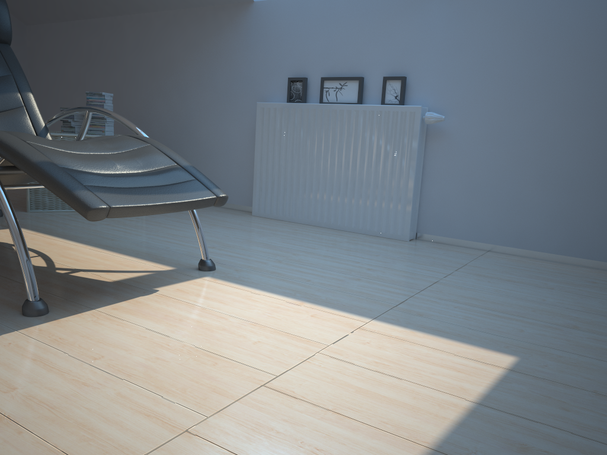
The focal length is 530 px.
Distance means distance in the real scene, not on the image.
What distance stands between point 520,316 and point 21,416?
1.57 metres

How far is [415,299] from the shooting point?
2.01 meters

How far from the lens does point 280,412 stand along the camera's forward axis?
113 cm

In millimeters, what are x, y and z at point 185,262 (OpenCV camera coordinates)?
(-528, 158, 2348)

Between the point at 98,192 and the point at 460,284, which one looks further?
the point at 460,284

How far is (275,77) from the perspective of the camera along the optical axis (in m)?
3.69

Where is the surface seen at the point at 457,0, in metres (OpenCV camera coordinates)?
(0.87, -1.28, 2.96)

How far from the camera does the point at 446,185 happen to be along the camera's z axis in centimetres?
312

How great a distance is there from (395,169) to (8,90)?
212 cm

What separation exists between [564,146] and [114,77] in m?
3.67

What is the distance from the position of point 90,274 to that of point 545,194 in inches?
90.6

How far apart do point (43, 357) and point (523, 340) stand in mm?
1385

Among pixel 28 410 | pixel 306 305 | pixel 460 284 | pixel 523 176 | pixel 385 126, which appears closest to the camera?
pixel 28 410

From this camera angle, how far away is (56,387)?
1184 mm

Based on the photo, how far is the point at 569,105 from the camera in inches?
107

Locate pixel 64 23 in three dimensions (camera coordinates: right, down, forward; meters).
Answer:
(-2.23, -1.90, 4.91)

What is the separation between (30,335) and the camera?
146 cm

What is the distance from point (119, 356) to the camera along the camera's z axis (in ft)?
4.46

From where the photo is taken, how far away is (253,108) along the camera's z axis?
3.83m

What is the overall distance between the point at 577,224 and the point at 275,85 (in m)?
2.13

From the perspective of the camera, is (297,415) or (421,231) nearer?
(297,415)

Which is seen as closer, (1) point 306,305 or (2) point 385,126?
(1) point 306,305

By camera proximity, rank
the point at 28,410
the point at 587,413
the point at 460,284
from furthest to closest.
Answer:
1. the point at 460,284
2. the point at 587,413
3. the point at 28,410
